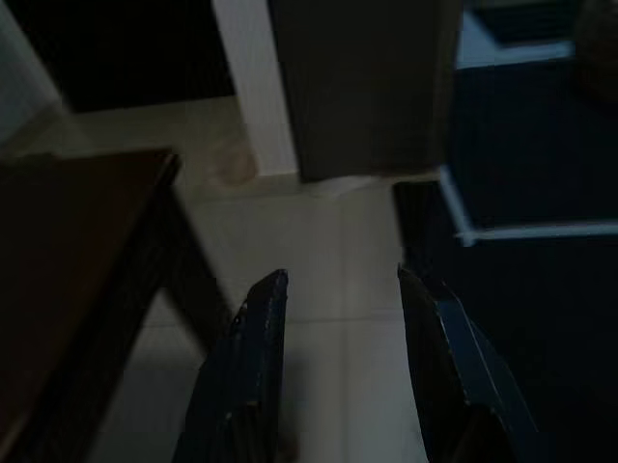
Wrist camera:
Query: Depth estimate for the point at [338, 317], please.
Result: approximately 95.1 centimeters
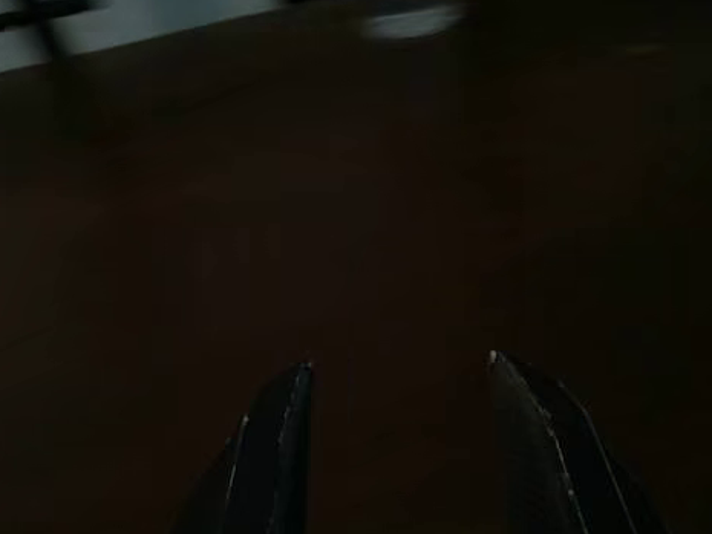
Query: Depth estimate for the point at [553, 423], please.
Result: approximately 8.3 centimeters
